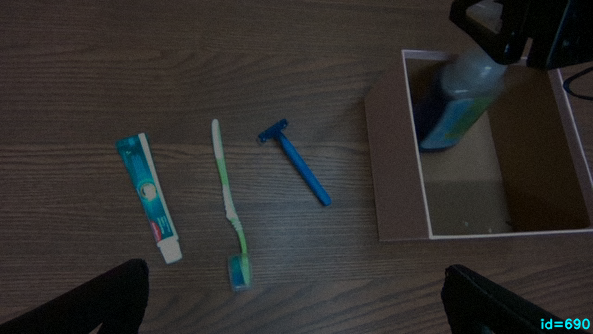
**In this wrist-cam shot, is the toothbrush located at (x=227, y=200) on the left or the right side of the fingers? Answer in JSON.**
{"answer": "left"}

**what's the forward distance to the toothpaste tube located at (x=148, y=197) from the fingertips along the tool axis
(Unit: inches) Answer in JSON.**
{"answer_in": 7.5}

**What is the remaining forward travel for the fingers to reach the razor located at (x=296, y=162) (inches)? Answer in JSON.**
{"answer_in": 9.5}

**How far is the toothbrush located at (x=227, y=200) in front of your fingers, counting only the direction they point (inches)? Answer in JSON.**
{"answer_in": 8.2}

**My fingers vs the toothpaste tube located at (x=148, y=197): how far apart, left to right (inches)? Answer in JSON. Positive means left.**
{"left_in": 6.0}

